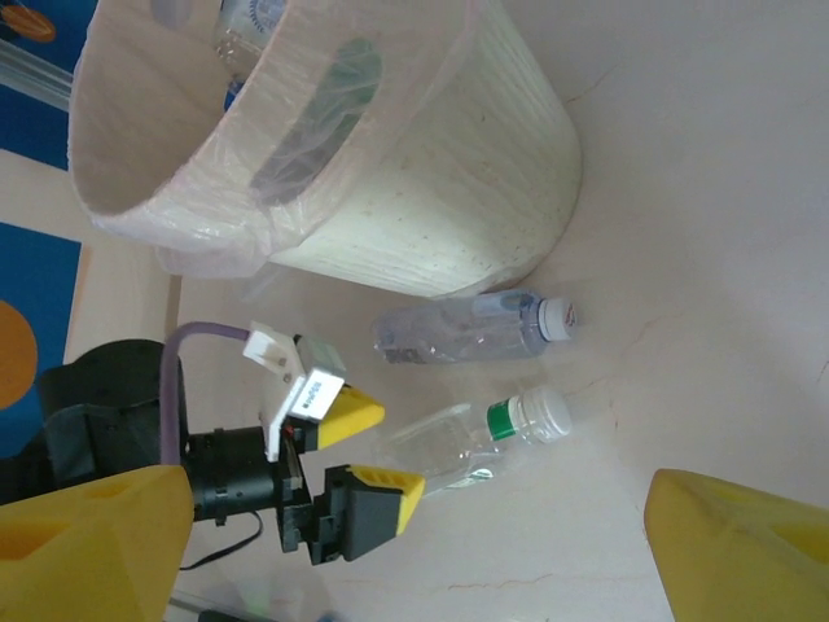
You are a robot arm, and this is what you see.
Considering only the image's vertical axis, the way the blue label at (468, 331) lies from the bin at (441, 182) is down.
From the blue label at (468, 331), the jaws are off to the left as seen in the photo.
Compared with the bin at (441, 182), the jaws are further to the left in the image.
